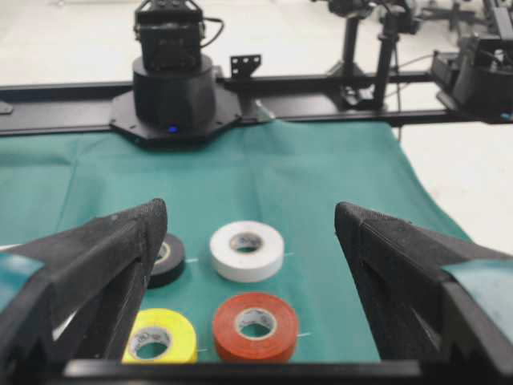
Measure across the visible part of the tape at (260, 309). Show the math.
Physical span ≈ 7.4 cm
Edges: (212, 327), (298, 327)
Span in the image = 298 − 212 = 86 px
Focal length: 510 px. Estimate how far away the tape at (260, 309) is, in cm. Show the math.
Distance = focal length × physical span / span in the image = 510 × 7.4 / 86 = 43.9 cm
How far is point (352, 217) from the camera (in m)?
0.140
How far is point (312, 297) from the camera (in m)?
0.499
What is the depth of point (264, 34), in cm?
385.0
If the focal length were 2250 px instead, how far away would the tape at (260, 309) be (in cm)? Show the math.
Distance = focal length × physical span / span in the image = 2250 × 7.4 / 86 = 193.6 cm
